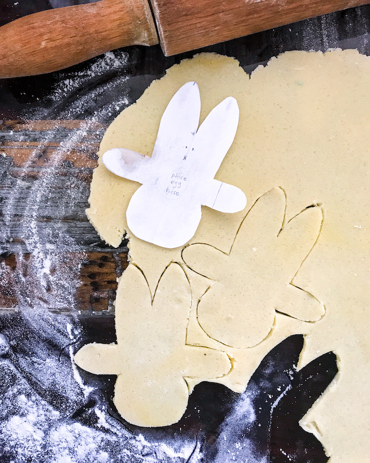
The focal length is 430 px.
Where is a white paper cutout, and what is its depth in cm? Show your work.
Pixel: (179, 171)
Edges: (148, 241), (228, 97)
Span in the image = √((228 - 148)² + (241 - 97)²) = 165 px
Physical span ≈ 10.5 cm
Depth = focal length × physical span / span in the image = 430 × 10.5 / 165 = 27.4 cm
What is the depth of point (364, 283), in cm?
27.1
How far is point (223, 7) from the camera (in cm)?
24.5
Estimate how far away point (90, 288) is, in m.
0.287
